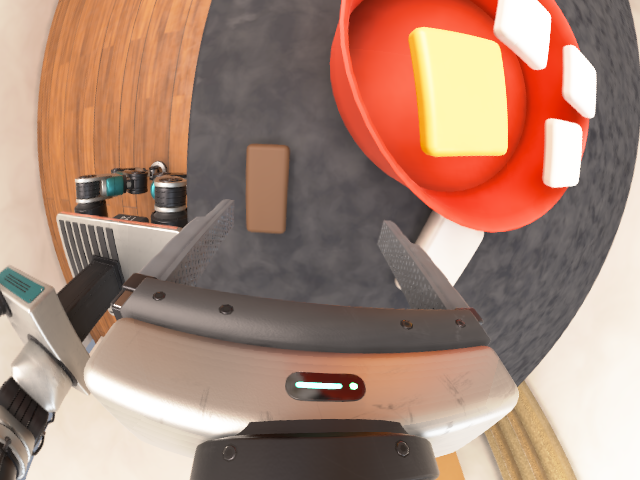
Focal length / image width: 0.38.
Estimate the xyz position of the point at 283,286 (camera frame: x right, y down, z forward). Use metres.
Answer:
(-0.063, 0.080, 0.415)

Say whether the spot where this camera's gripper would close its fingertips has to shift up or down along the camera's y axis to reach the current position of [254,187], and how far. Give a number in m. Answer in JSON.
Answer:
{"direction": "up", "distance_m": 0.057}

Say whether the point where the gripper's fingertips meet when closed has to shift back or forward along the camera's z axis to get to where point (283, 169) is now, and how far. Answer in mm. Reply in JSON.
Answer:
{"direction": "forward", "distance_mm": 107}

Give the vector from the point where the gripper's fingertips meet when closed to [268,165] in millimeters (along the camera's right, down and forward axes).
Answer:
(-59, -84, 103)

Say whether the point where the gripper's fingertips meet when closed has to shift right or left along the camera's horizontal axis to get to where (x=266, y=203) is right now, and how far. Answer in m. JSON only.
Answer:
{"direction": "left", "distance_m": 0.065}

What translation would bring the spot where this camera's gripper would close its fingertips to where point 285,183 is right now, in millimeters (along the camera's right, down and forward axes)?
(-37, -62, 117)

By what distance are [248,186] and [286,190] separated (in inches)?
2.10

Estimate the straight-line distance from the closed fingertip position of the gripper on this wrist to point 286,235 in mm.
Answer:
172

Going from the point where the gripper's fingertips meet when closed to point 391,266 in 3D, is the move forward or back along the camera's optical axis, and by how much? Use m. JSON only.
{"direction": "back", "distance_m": 0.028}

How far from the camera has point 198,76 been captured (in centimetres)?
26.1

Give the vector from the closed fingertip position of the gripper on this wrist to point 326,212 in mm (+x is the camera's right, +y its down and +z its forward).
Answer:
(19, -26, 153)

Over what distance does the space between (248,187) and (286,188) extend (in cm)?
5.3

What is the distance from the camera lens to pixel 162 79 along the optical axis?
78.8cm

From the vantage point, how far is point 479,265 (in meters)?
0.421

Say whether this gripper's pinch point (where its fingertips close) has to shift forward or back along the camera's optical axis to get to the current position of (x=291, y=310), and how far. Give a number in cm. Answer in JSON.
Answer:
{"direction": "back", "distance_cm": 13.3}

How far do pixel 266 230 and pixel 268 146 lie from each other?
4.75 inches

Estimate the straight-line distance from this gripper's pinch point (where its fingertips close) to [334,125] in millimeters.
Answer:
174

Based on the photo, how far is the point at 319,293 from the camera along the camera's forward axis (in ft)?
1.395

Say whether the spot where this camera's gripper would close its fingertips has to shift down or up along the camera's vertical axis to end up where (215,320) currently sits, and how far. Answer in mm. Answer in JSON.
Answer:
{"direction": "down", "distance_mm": 38}

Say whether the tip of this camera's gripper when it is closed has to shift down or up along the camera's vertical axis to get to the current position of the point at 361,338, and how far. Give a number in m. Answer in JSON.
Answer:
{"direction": "down", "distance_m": 0.044}
